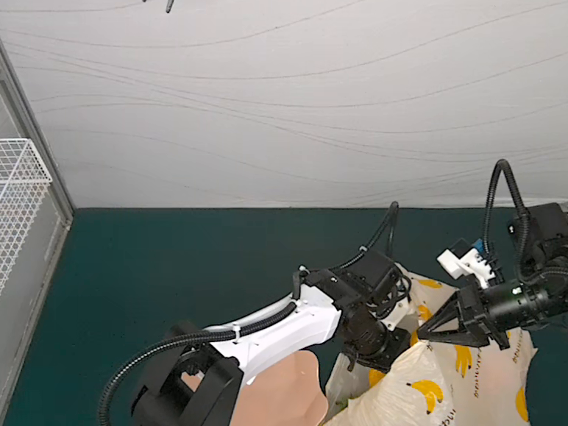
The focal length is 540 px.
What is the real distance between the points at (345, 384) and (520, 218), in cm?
43.9
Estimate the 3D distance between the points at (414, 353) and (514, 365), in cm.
25.8
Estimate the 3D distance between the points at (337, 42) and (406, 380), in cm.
60.6
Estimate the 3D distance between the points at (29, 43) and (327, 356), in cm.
77.1
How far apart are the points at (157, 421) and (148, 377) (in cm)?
4.5
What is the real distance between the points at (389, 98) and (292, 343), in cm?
61.2
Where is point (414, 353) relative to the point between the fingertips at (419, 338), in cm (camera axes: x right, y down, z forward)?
-0.9, 1.8, -1.3
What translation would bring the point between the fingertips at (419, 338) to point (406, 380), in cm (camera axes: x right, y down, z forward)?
-1.8, 5.6, -0.2
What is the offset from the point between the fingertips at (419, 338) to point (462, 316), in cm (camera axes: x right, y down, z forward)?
3.5, -3.8, -7.5
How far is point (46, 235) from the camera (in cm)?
121.5
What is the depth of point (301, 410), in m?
0.899
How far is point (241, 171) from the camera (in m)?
1.209
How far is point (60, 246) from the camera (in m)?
1.210
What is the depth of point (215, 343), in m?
0.541
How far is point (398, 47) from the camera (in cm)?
96.9
